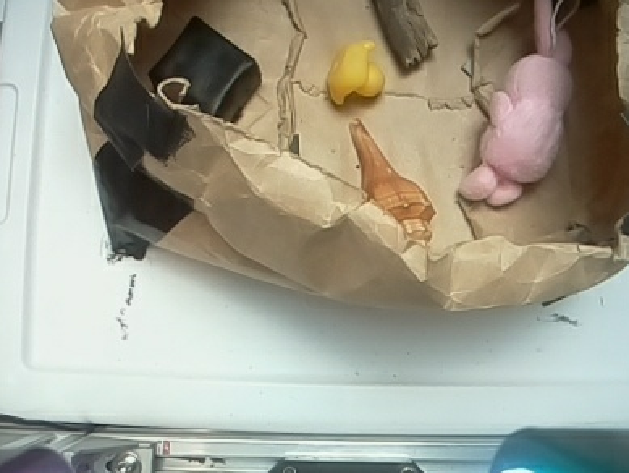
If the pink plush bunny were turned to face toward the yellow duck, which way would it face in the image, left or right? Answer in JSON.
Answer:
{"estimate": "left"}
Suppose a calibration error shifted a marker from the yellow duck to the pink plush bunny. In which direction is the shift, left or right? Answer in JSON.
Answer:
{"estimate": "right"}
